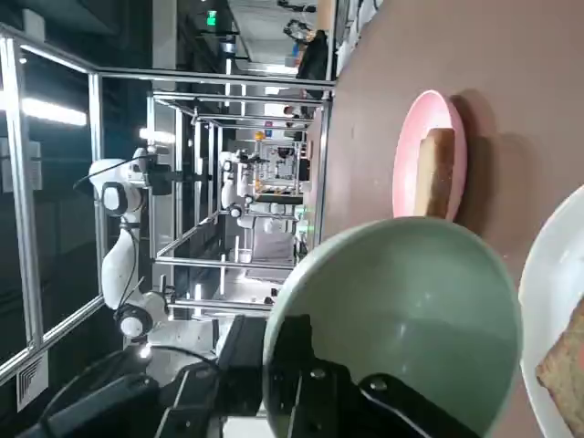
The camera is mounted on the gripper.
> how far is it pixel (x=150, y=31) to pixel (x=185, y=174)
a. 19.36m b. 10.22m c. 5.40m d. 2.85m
c
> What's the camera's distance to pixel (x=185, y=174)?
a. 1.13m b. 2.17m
a
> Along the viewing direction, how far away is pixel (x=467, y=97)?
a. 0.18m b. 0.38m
b
